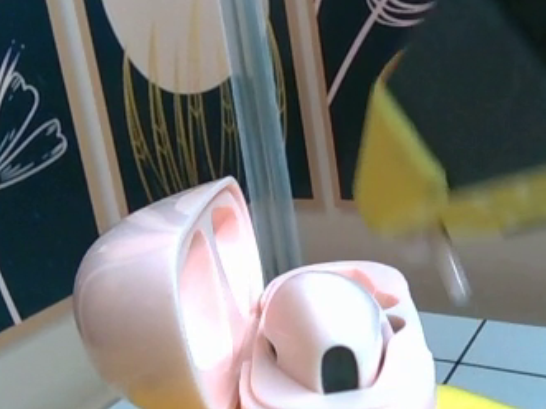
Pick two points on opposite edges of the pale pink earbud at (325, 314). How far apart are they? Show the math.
Physical size ≈ 1.3 cm
Edge pixels: (311, 389), (334, 274)
Size in pixels = √((334 − 311)² + (389 − 274)²) = 117 px
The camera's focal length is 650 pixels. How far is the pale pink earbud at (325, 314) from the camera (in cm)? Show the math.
Depth = focal length × physical size ÷ size in pixels = 650 × 1.3 ÷ 117 = 7.2 cm
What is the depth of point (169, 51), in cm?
75.6
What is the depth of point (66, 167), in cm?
63.7
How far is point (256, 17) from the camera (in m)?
0.836
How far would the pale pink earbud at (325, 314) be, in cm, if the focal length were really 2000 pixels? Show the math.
Depth = focal length × physical size ÷ size in pixels = 2000 × 1.3 ÷ 117 = 22.2 cm
